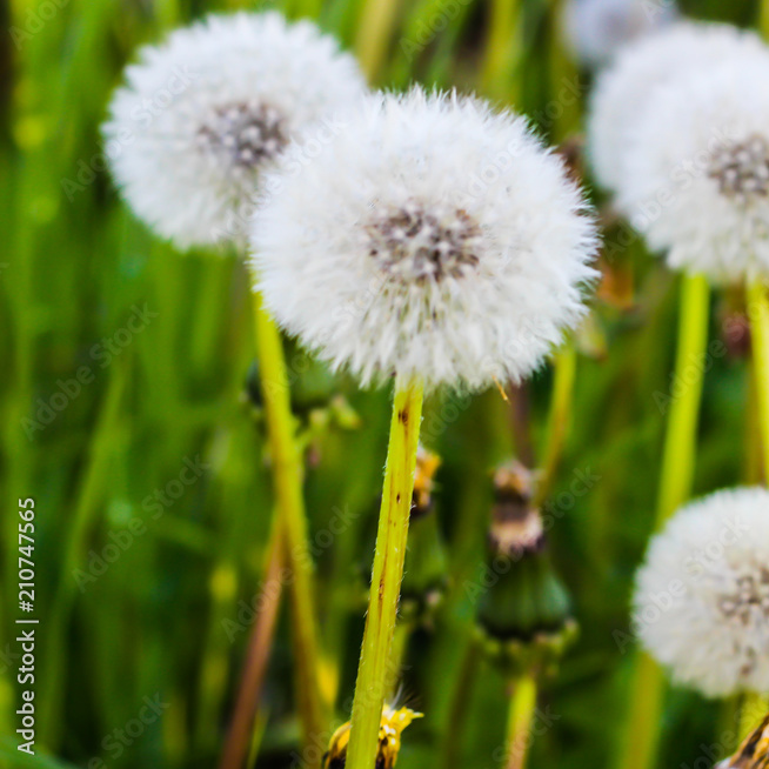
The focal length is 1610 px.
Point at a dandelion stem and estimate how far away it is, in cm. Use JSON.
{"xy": [292, 521], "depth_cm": 27.3}
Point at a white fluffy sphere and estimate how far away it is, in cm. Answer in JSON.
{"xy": [425, 245], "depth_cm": 20.6}
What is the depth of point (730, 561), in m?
0.253
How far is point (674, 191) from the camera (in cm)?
27.0
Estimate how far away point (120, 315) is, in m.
0.349
